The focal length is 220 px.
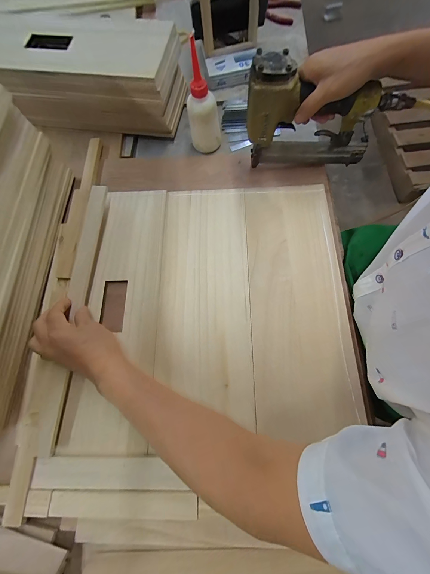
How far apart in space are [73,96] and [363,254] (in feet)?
2.086

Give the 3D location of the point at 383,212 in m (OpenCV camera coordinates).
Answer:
(0.887, -0.393, 1.111)

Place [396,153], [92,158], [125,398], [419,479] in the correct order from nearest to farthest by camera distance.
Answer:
[419,479], [125,398], [92,158], [396,153]

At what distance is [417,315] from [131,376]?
0.297 metres

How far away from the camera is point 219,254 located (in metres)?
0.397

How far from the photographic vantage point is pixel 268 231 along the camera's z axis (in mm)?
390

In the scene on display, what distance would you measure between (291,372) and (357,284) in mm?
168

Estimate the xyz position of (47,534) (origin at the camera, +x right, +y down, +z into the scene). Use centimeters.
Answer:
(-21.5, 31.7, 29.8)

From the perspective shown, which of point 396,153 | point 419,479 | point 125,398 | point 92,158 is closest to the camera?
point 419,479

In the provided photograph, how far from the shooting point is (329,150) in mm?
397

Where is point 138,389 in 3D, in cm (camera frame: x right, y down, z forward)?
(-8.9, 12.0, 26.4)

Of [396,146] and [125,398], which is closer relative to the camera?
[125,398]

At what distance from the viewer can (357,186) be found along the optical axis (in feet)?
3.815

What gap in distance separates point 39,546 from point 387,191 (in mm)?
1634

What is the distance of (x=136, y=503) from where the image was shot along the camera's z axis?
0.967 feet

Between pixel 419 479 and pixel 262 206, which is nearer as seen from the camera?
pixel 419 479

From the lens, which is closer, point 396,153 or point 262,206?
point 262,206

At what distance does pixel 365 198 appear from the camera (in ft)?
3.763

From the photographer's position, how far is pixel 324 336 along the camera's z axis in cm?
33.7

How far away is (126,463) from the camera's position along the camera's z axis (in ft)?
1.010

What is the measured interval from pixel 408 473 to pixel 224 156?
20.63 inches

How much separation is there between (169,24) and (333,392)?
0.695 m

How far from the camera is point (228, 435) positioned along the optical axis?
222 millimetres
